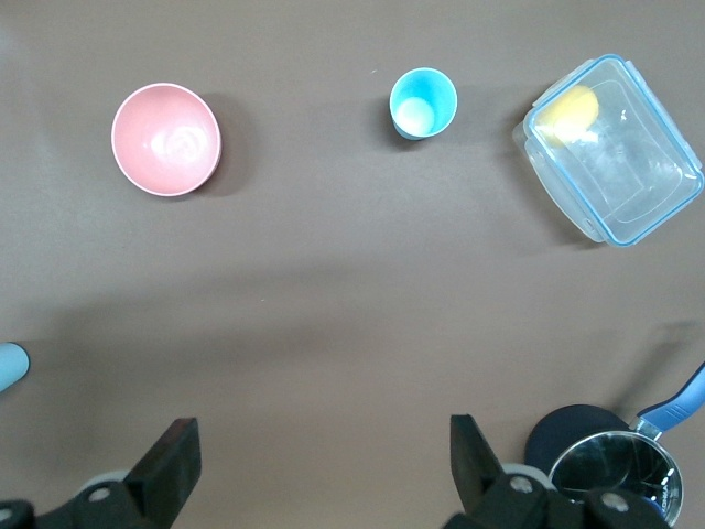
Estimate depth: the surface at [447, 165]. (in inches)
22.3 in.
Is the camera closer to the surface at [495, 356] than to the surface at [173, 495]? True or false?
false
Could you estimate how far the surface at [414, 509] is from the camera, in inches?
Roughly 24.9 in from the viewpoint.
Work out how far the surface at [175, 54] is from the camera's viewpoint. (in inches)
About 21.8 in.
